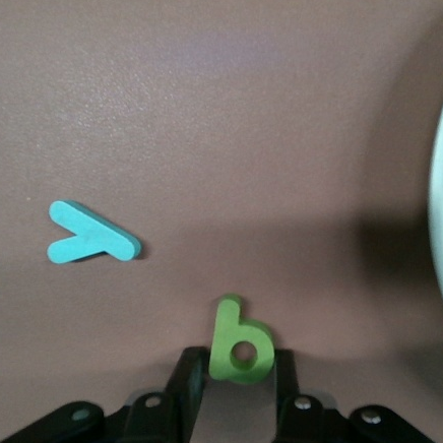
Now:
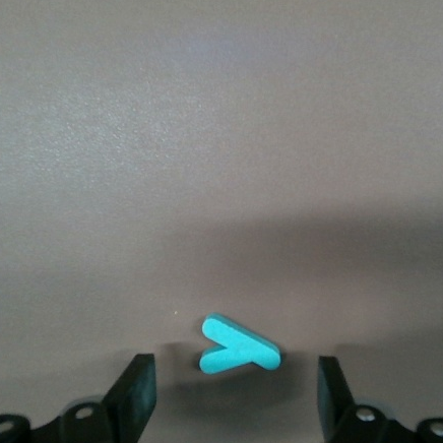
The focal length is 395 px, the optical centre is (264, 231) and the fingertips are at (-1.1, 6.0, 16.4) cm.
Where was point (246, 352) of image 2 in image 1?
[97, 241]
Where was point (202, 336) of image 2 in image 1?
[50, 221]
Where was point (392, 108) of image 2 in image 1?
out of view
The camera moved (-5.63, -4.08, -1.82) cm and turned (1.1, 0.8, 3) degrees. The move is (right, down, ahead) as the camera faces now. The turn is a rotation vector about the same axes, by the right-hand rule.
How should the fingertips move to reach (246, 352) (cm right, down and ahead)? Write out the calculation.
In image 1: (97, 241)
Lens distortion: small
Without the rotation = (97, 241) rotated by (-1.1, -0.8, -3) degrees = (91, 258)
Disparity in x = 91 − 246 = -155 px
Pixels from centre = 91 − 264 = -173 px
Depth = (focal length × move right − pixels from centre × move ahead) / disparity = (395 × (-5.63) − (-173) × (-1.82)) / (-155) = (-2223.85 − 314.86) / (-155) = -2538.71 / (-155) = 16.4 cm
Right of the camera = (x − centre x) × depth / focal length = (246 − 264) × 16.4 / 395 = -0.7 cm
Down from the camera = (y − centre y) × depth / focal length = (352 − 231) × 16.4 / 395 = 5.0 cm
Offset = (right, down, depth) − fingertips = (-0.7, 5.0, 16.4) − (-1.1, 6.0, 16.4) = (0.4, -1.0, 0.0) cm
Between the fingers? yes
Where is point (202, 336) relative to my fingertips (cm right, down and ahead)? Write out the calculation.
In image 1: (50, 221)
Lens distortion: small
Without the rotation = (50, 221) rotated by (-1.1, -0.8, -3) degrees = (43, 240)
Disparity in x = 43 − 202 = -159 px
Pixels from centre = 43 − 264 = -221 px
Depth = (focal length × move right − pixels from centre × move ahead) / disparity = (395 × (-5.63) − (-221) × (-1.82)) / (-159) = (-2223.85 − 402.22) / (-159) = -2626.07 / (-159) = 16.5 cm
Right of the camera = (x − centre x) × depth / focal length = (202 − 264) × 16.5 / 395 = -2.6 cm
Down from the camera = (y − centre y) × depth / focal length = (336 − 231) × 16.5 / 395 = 4.4 cm
Offset = (right, down, depth) − fingertips = (-2.6, 4.4, 16.5) − (-1.1, 6.0, 16.4) = (-1.5, -1.6, 0.1) cm
Between the fingers? maybe
